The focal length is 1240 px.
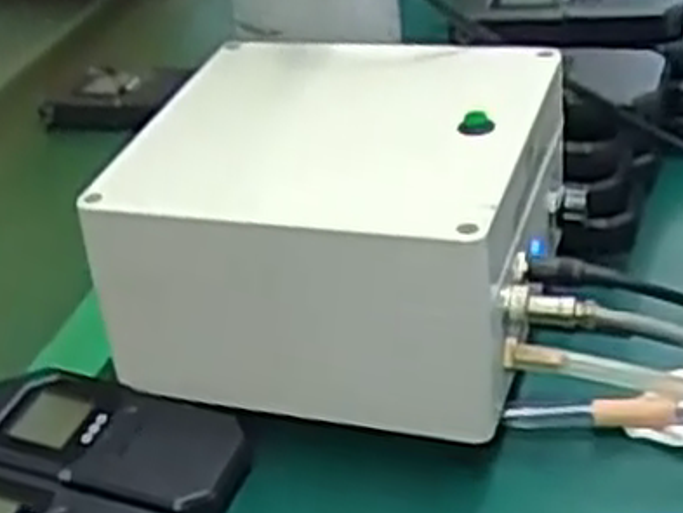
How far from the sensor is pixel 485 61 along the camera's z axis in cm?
53.7

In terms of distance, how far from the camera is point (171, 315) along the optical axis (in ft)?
1.528

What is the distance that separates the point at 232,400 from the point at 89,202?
0.097 m

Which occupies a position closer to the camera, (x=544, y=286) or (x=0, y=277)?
(x=544, y=286)

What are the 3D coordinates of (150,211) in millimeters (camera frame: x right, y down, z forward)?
(-71, -17, 458)

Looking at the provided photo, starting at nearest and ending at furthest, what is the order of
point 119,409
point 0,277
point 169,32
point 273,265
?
point 273,265 < point 119,409 < point 0,277 < point 169,32

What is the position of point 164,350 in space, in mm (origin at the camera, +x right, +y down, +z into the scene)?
(-69, 36, 478)

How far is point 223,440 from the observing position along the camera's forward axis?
477 mm

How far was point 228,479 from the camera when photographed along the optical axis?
0.468 m

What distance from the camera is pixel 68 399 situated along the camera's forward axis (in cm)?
50.0

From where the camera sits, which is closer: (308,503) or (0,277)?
(308,503)

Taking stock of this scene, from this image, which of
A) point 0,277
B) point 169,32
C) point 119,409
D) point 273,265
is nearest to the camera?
point 273,265

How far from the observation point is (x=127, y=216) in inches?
18.08

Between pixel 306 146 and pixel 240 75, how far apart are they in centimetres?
6.3

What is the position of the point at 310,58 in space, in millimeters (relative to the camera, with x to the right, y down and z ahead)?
(-14, -89, 560)

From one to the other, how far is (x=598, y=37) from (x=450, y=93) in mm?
142

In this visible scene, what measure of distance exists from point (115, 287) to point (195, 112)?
0.301 ft

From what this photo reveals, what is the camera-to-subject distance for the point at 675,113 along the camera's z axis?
2.137 feet

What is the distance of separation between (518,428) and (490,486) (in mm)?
32

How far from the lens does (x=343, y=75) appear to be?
54.0 centimetres

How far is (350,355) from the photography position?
459mm

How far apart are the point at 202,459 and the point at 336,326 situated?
0.076 meters
